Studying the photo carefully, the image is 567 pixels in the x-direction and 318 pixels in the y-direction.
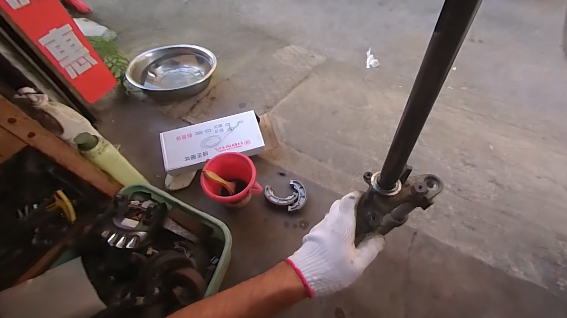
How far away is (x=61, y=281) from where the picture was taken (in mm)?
574

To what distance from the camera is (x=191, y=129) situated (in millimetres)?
828

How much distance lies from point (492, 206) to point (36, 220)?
52.55 inches

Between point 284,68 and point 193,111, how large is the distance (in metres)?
0.539

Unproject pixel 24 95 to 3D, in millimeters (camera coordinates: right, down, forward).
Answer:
(-689, -171, 671)

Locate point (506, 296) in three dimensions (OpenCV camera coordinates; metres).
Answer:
(0.569, 0.351, 0.644)

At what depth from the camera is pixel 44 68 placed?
77.0cm

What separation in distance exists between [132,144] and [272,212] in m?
0.570

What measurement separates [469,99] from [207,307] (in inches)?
60.92

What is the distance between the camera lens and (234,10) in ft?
6.049

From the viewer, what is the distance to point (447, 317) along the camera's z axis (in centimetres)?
64.1

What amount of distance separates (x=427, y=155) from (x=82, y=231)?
1.099 meters

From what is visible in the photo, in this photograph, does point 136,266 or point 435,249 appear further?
point 435,249

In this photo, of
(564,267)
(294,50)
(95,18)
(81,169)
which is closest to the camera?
(81,169)

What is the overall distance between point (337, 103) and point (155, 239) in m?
0.880

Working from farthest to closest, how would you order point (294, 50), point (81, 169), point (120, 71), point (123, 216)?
point (294, 50) > point (120, 71) > point (123, 216) > point (81, 169)

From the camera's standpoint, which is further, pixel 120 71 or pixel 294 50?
pixel 294 50

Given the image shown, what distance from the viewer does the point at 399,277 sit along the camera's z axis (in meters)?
0.686

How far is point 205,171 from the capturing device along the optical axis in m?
0.697

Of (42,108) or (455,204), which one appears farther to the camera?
(455,204)

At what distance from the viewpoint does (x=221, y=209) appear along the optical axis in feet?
2.555

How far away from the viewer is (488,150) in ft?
3.345

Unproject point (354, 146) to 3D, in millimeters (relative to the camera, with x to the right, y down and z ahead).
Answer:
(272, -48, 962)
